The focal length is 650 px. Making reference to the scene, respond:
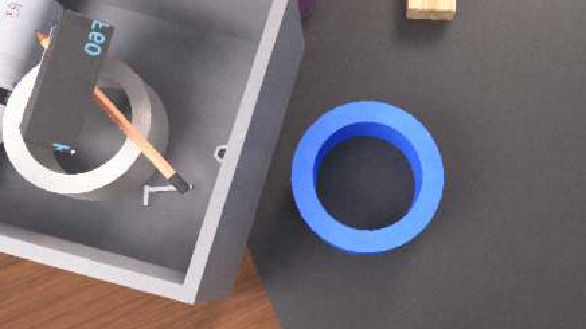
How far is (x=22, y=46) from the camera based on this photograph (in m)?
0.483

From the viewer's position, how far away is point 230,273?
0.463 meters

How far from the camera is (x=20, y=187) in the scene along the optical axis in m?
0.513

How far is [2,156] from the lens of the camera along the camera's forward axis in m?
0.518

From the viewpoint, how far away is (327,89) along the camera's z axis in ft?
1.675

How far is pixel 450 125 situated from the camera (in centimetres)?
49.8
